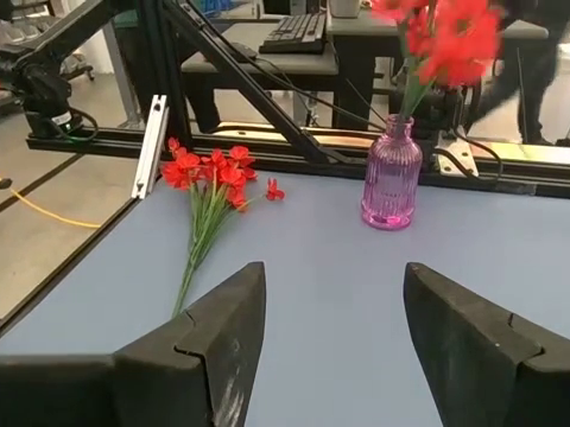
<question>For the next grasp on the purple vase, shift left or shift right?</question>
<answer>Right.</answer>
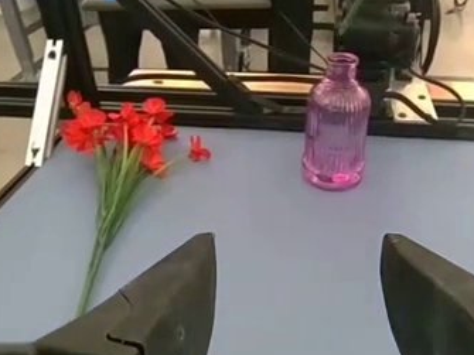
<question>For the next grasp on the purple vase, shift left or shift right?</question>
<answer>Right.</answer>
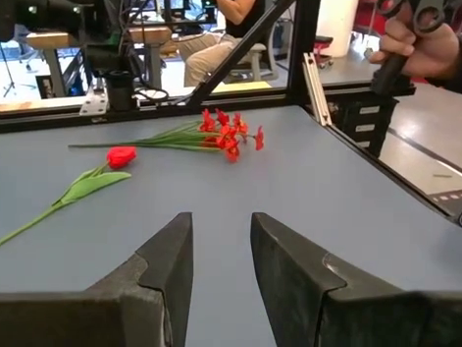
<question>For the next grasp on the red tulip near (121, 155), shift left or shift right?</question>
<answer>Left.</answer>
